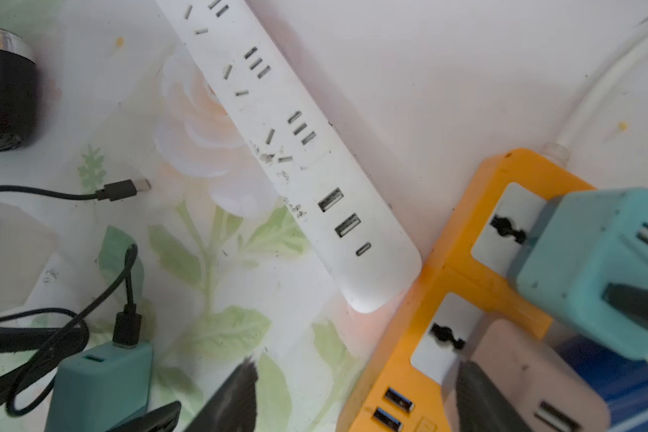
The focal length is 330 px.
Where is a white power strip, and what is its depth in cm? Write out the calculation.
Position in the image: (350, 226)
Opposite edges: (245, 137), (309, 94)
Span in the image = √((309 - 245)² + (137 - 94)²) = 77 px
Physical span ≈ 3.9 cm
Depth = focal length · physical span / span in the image = 330 · 3.9 / 77 = 16.7 cm
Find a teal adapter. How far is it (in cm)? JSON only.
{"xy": [604, 238], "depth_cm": 9.3}
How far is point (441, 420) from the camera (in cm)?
14.3
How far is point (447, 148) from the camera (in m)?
0.176
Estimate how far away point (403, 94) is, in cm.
18.3
